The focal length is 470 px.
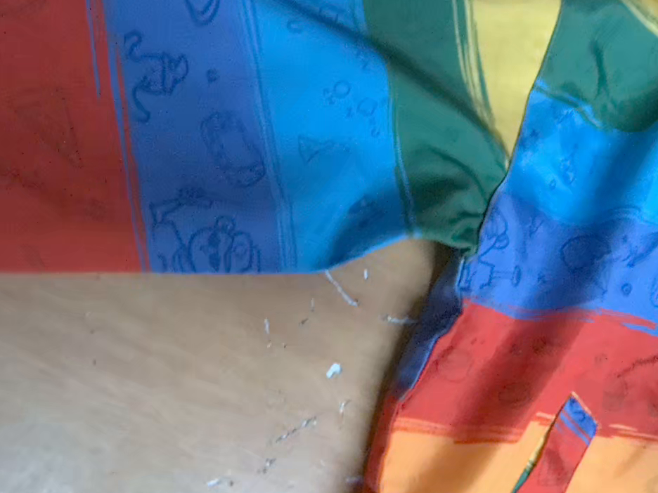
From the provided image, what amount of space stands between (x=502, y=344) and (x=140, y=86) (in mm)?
185

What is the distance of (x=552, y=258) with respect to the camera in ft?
0.755

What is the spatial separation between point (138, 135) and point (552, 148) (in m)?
0.191

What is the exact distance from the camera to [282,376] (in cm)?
19.4

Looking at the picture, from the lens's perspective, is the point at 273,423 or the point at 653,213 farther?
the point at 653,213

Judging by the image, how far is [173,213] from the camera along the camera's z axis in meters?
0.185

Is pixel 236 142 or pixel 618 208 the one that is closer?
pixel 236 142

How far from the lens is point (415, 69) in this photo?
215 mm

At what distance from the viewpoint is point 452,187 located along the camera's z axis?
8.18 inches

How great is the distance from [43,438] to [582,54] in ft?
0.942

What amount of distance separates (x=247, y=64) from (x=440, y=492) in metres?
0.185

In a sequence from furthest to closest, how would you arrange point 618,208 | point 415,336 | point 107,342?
1. point 618,208
2. point 415,336
3. point 107,342

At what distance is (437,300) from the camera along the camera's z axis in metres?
0.205

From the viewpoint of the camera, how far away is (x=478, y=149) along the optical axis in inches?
8.46

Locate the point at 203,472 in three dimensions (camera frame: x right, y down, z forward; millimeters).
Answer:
(-48, 82, 184)

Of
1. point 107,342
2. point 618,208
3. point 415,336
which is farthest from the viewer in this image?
point 618,208

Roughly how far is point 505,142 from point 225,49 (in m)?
0.134

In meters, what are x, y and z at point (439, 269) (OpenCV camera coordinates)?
(0.053, 0.010, 0.217)

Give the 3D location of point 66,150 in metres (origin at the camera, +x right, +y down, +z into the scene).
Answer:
(-0.094, -0.032, 0.180)

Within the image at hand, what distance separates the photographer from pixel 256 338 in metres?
0.193

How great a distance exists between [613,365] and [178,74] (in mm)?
247

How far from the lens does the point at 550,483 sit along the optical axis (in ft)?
0.729

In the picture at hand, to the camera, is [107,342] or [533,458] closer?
[107,342]
